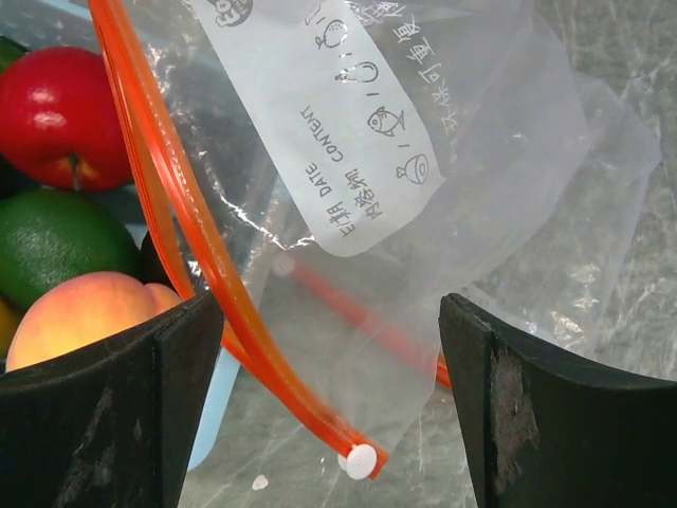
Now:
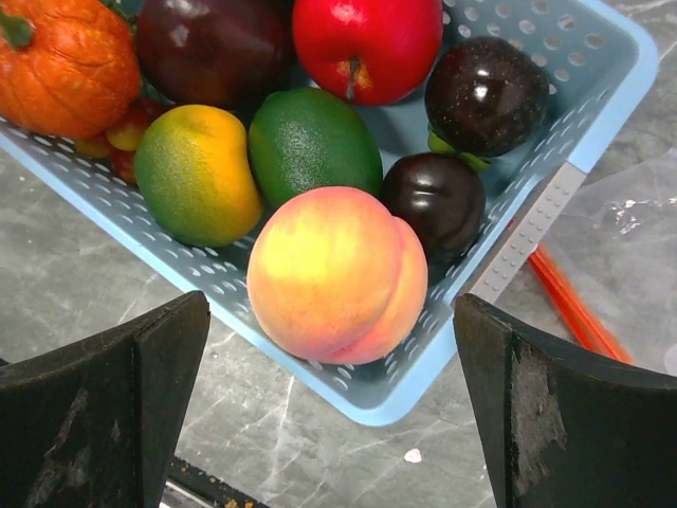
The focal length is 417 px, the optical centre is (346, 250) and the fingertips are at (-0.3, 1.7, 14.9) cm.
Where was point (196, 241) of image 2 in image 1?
out of view
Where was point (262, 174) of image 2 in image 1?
[4, 286]
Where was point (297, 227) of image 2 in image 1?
[43, 325]
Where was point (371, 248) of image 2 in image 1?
[122, 319]
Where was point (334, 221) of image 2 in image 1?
[78, 309]
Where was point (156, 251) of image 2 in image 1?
out of view
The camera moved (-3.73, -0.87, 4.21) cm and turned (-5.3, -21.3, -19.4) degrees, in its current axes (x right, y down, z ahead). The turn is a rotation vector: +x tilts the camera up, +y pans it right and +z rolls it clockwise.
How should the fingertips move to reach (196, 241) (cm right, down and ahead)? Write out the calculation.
In image 1: out of view, so can't triangulate
Depth ≈ 21.6 cm
Right of the camera = (x - centre x) × depth / focal length = (196 - 346) × 21.6 / 417 = -7.8 cm
Down from the camera = (y - centre y) × depth / focal length = (241 - 250) × 21.6 / 417 = -0.5 cm
From the fingertips = (right, down, depth) - fingertips = (-7.8, -0.5, 21.6) - (-0.3, 1.7, 14.9) = (-7.5, -2.2, 6.7) cm
If I closed now, would that point be between the fingertips? no
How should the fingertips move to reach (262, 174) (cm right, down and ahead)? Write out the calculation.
In image 1: (4, 286)
Lens distortion: too large to triangulate
Depth ≈ 21.2 cm
Right of the camera = (x - centre x) × depth / focal length = (262 - 346) × 21.2 / 417 = -4.3 cm
Down from the camera = (y - centre y) × depth / focal length = (174 - 250) × 21.2 / 417 = -3.9 cm
From the fingertips = (right, down, depth) - fingertips = (-4.3, -3.9, 21.2) - (-0.3, 1.7, 14.9) = (-4.0, -5.6, 6.3) cm
If I closed now, would that point be between the fingertips? no
